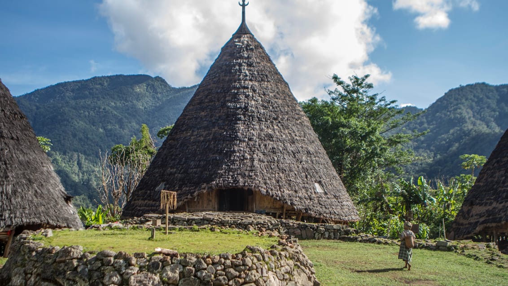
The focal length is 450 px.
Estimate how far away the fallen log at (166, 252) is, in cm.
637.1
